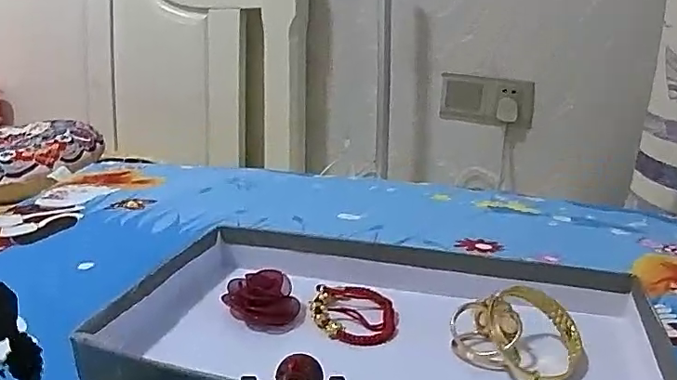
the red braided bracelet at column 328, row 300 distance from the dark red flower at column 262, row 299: 46 mm
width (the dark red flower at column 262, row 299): 37 mm
